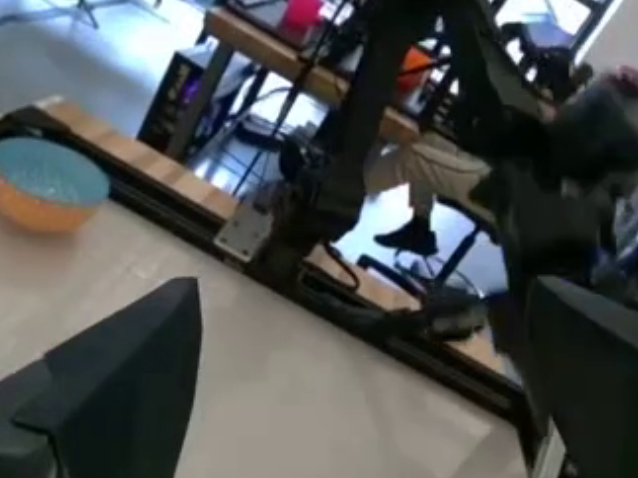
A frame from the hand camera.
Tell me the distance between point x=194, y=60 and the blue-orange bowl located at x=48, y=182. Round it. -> 80 inches.
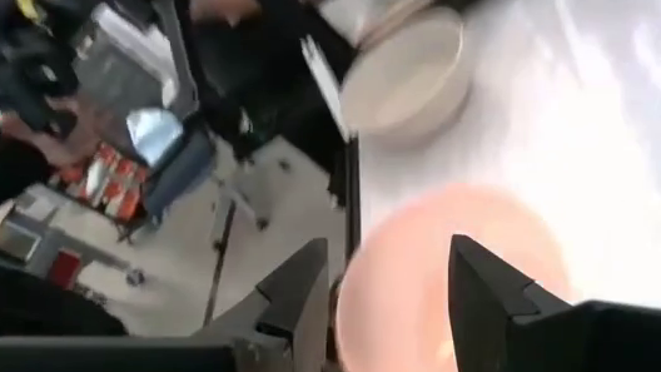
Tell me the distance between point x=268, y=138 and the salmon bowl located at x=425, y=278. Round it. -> 18 inches.
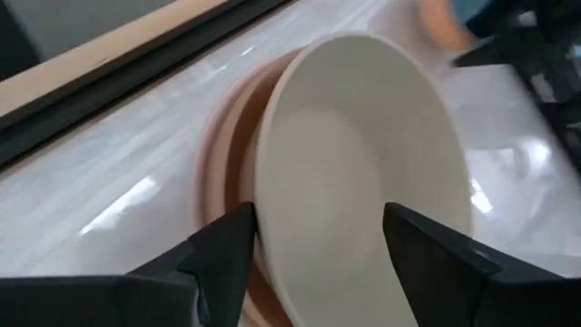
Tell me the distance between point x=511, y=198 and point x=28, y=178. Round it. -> 19 inches.
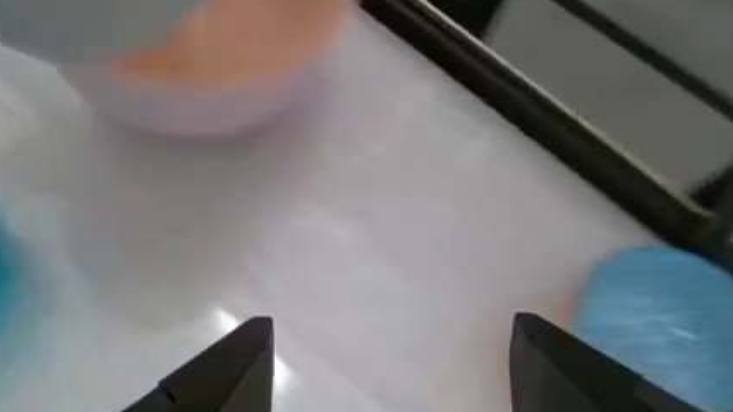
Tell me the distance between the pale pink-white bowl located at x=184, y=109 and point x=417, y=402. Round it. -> 8 inches.
